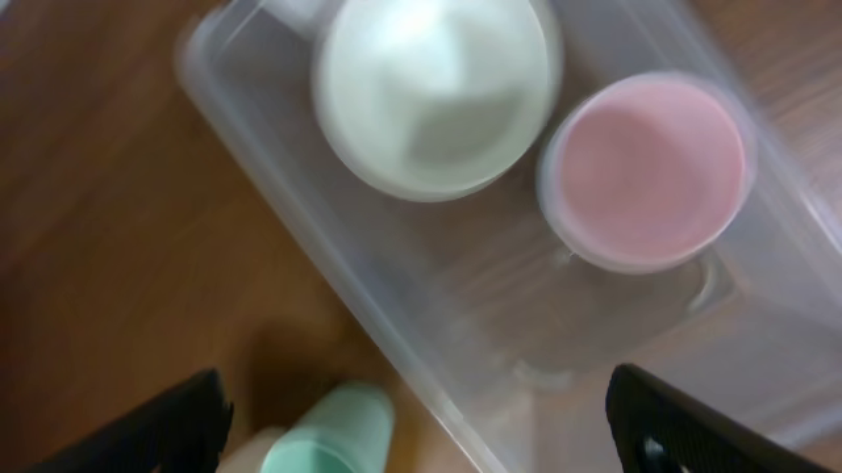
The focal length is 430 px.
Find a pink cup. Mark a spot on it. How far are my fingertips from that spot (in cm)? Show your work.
Where the fingertips would meet: pixel (418, 388), depth ≈ 9.5 cm
Pink cup: pixel (647, 168), depth ≈ 19.3 cm
Ahead = object depth − fingertip depth = 19.3 − 9.5 = 9.8 cm
Right of the fingertips ≈ 10.3 cm
Down from the fingertips ≈ -6.5 cm
Straight-line distance = √(ahead² + right² + down²) = √(9.8² + 10.3² + (-6.5)²) = 15.6 cm
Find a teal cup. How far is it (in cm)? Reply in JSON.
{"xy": [337, 440], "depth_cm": 25.6}
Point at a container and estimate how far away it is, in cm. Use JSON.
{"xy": [504, 326], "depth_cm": 31.1}
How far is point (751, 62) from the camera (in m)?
0.250
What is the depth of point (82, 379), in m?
0.405
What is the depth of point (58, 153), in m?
0.362
